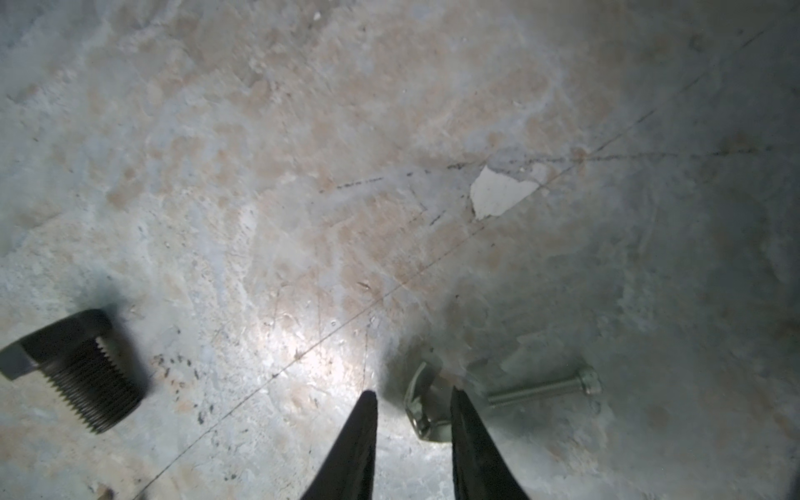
Prompt: distance from camera to the silver nut at (x=426, y=406)?
Response: 10.4cm.

Prompt: distance from camera to the silver screw at (x=544, y=388)?
Response: 9.9cm.

Prompt: Please say if the silver screw at (x=544, y=388) is on the left or right of the tool.
Response: Right.

Prompt: L/R offset to the silver nut at (x=426, y=406) from the tips?
Response: 0.8cm right.

